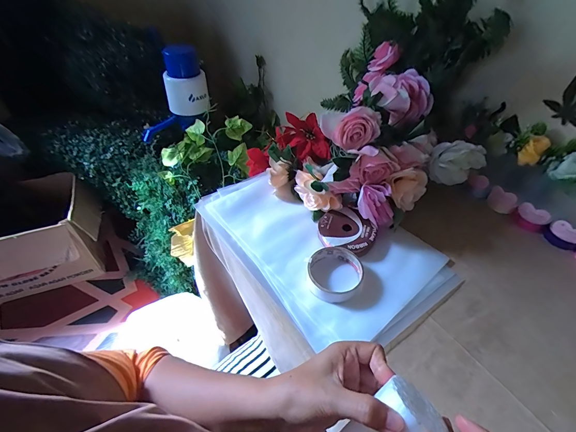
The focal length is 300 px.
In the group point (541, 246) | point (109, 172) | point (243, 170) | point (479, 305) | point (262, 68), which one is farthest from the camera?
point (262, 68)

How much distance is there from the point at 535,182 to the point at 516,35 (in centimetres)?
24.1

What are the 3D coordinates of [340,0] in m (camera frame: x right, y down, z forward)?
(0.198, -0.812, 1.143)

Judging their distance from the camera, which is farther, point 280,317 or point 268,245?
point 268,245

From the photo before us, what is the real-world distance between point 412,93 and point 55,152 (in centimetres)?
113.6

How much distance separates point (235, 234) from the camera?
51.6 centimetres

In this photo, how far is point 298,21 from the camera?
1.103 meters

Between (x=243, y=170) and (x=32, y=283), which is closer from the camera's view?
(x=243, y=170)

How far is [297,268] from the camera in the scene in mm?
470

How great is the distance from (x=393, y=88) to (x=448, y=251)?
284 mm

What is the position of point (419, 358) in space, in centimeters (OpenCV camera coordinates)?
(16.4, 17.8, 37.9)

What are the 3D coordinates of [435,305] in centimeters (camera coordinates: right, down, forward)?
(20.7, 12.6, 42.7)

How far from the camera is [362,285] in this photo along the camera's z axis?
1.464 ft

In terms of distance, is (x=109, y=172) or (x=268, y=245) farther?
(x=109, y=172)

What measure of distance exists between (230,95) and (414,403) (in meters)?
1.296

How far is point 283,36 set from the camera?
112.0cm

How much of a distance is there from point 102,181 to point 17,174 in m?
0.294

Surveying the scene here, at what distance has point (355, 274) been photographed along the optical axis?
46.4 centimetres

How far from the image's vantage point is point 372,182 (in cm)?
48.5

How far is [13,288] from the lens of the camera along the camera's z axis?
1.000m

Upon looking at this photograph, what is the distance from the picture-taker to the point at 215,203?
21.91 inches

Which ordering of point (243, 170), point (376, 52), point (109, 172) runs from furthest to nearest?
point (109, 172)
point (243, 170)
point (376, 52)

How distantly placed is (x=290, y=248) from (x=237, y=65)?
96.3cm
